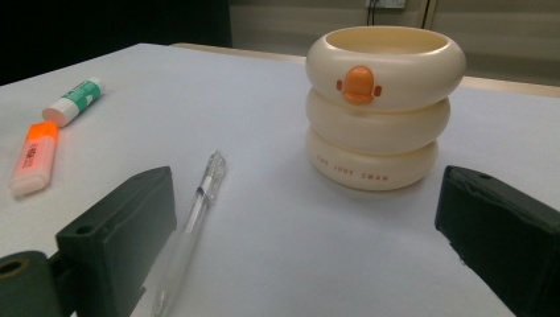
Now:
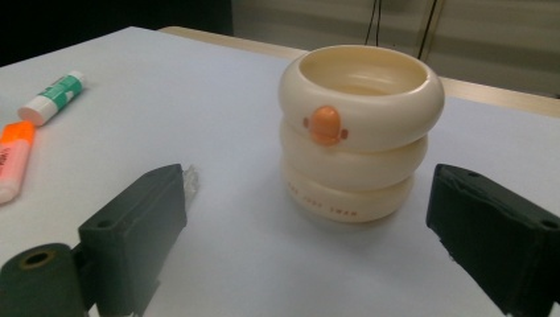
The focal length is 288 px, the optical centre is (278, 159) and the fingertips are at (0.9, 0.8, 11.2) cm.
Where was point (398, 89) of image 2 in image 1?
[422, 51]
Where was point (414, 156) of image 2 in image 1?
[438, 120]
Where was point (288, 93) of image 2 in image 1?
[318, 63]
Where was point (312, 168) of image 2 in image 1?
[343, 134]
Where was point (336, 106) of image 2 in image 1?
[368, 65]
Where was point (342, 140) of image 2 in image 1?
[376, 97]
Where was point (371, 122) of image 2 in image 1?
[403, 77]
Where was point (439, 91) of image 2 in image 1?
[460, 52]
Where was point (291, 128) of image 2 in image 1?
[319, 98]
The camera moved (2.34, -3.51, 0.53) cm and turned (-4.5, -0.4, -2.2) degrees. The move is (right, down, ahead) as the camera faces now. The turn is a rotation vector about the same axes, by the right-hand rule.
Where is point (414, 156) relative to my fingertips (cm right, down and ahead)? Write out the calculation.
Match in image 1: (438, 120)
Lens distortion: small
Without the rotation = (438, 120) rotated by (4.5, 0.4, 2.2) degrees = (445, 103)
Shift in y = 103 - 156 = -53 px
Pixels from centre = 103 - 159 = -56 px
Depth = (focal length · move down - pixels from centre · move ahead) / shift = (288 · (-3.51) - (-56) · 0.53) / (-53) = (-1010.88 - (-29.68)) / (-53) = -981.2 / (-53) = 18.5 cm
Right of the camera = (x - centre x) · depth / focal length = (414 - 278) · 18.5 / 288 = 8.7 cm
Down from the camera = (y - centre y) · depth / focal length = (156 - 159) · 18.5 / 288 = -0.2 cm
Offset = (right, down, depth) - fingertips = (8.7, -0.2, 18.5) - (0.9, 0.8, 11.2) = (7.8, -1.0, 7.3) cm
Between the fingers? no
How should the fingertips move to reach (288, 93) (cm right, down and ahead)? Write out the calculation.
Match in image 1: (318, 63)
Lens distortion: small
Without the rotation = (318, 63) rotated by (4.5, 0.4, 2.2) degrees = (325, 39)
Shift in y = 39 - 93 = -54 px
Pixels from centre = 39 - 159 = -120 px
Depth = (focal length · move down - pixels from centre · move ahead) / shift = (288 · (-3.51) - (-120) · 0.53) / (-54) = (-1010.88 - (-63.6)) / (-54) = -947.28 / (-54) = 17.5 cm
Right of the camera = (x - centre x) · depth / focal length = (288 - 278) · 17.5 / 288 = 0.6 cm
Down from the camera = (y - centre y) · depth / focal length = (93 - 159) · 17.5 / 288 = -4.0 cm
Offset = (right, down, depth) - fingertips = (0.6, -4.0, 17.5) - (0.9, 0.8, 11.2) = (-0.3, -4.8, 6.3) cm
Between the fingers? no
